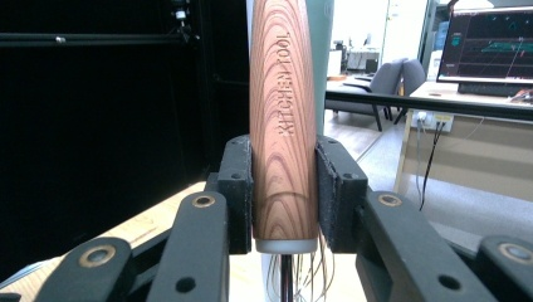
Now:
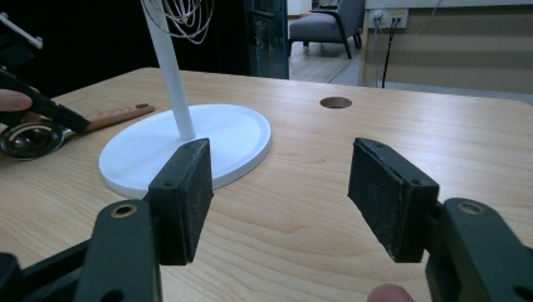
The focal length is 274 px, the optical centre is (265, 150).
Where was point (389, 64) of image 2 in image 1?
[431, 163]
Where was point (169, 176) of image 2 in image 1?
on the gripper
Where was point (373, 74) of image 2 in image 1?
[414, 170]
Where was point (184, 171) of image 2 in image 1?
on the gripper
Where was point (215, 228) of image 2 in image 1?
out of view
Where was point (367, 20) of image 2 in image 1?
[410, 120]
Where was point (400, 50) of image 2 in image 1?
[444, 151]
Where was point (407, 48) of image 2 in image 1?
[452, 150]
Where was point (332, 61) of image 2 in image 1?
[362, 131]
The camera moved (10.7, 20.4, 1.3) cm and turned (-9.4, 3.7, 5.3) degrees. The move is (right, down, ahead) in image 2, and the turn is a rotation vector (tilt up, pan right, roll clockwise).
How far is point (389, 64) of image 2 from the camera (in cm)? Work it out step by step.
Match in image 1: (431, 163)
Lens distortion: small
Without the rotation = (431, 163) rotated by (9.4, -3.7, -5.3) degrees = (408, 104)
Shift in y = 104 - 64 = 40 px
Pixels from centre = 104 - 150 = -46 px
Depth = (focal length * move down - pixels from centre * move ahead) / shift = (274 * 20.4 - (-46) * 1.3) / 40 = (5589.6 - (-59.8)) / 40 = 5649.4 / 40 = 141.2 cm
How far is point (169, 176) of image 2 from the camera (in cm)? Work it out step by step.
Match in image 1: it moves with the camera, so can't triangulate
Depth ~ 7.8 cm
